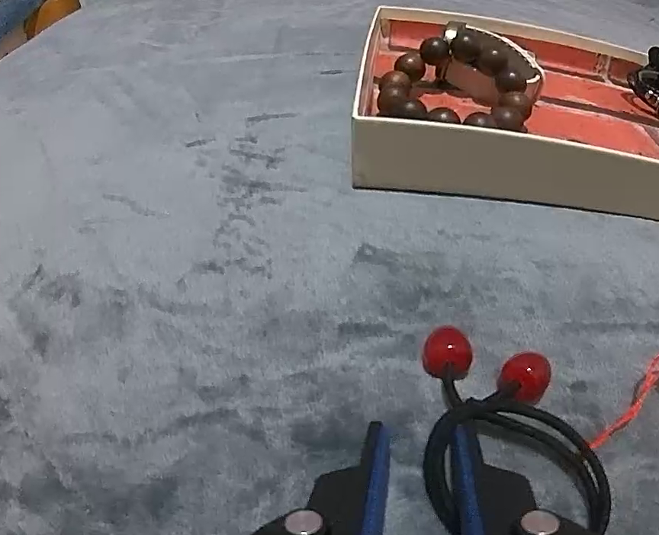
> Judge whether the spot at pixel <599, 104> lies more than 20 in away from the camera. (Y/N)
N
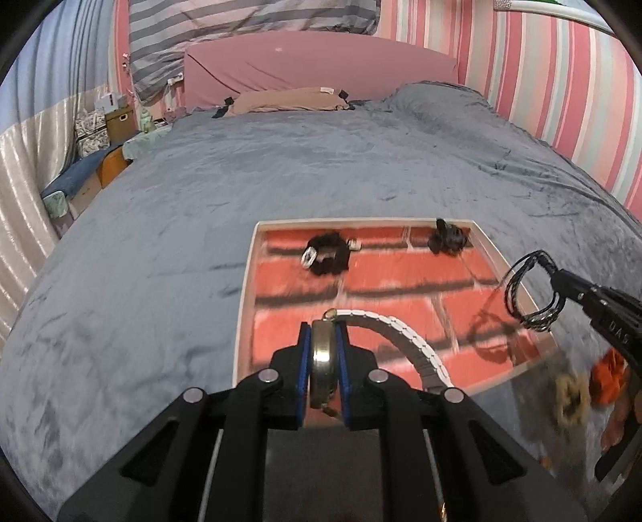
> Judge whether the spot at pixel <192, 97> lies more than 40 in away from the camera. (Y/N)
Y
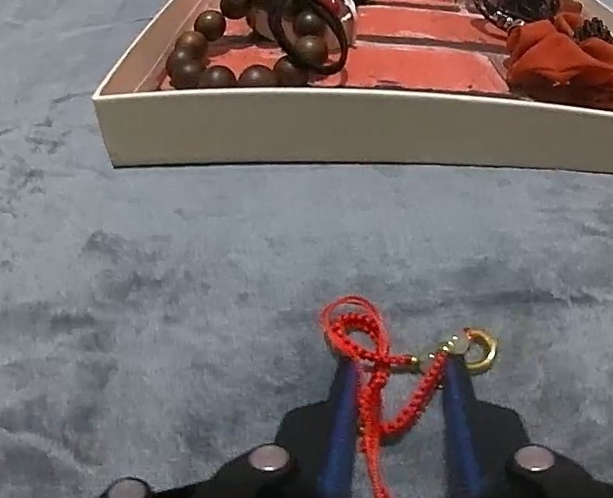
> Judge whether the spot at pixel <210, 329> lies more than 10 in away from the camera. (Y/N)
N
